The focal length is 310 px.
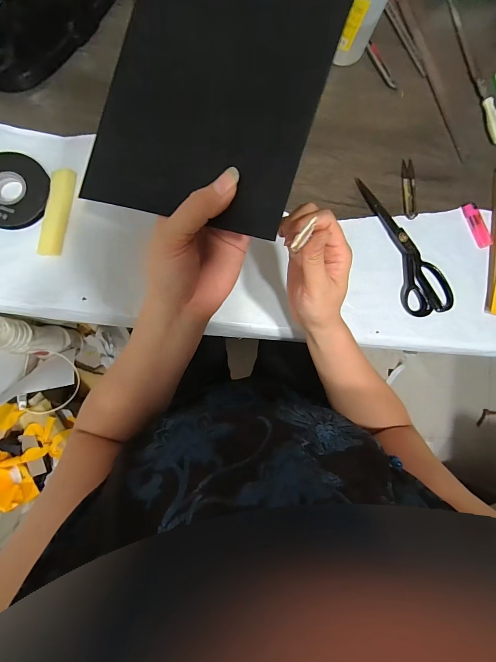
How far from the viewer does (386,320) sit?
0.485 metres

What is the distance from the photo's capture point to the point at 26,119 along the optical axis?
18.87 inches

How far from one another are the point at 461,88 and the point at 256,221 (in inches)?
23.63

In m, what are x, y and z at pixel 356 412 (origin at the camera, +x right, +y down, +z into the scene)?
(0.138, 0.103, 0.390)

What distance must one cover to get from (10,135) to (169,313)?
0.434 metres

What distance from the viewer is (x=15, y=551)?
22.8 centimetres

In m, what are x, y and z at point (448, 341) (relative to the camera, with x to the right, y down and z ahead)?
(0.328, 0.017, 0.502)

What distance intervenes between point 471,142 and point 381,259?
0.277 metres

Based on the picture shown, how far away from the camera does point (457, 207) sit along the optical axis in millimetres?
514

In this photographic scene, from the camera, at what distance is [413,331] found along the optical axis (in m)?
0.491

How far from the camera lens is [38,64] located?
45.1 centimetres

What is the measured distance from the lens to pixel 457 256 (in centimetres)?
50.4

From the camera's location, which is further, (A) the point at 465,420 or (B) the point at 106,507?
(A) the point at 465,420

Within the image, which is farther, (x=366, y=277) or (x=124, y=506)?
(x=366, y=277)

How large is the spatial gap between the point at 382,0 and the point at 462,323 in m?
0.489

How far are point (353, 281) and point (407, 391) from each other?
37.27 inches

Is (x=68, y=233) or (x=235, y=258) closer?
(x=235, y=258)

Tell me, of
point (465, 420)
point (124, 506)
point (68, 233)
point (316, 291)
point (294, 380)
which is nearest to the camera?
point (124, 506)

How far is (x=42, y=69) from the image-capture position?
458 mm

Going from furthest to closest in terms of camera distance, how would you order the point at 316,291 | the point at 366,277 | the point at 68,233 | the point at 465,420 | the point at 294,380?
the point at 465,420, the point at 294,380, the point at 366,277, the point at 68,233, the point at 316,291

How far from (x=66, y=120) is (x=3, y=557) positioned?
0.597 meters

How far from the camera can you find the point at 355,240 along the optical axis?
0.487 metres

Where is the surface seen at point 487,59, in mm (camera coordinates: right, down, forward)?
(429, -485, 550)
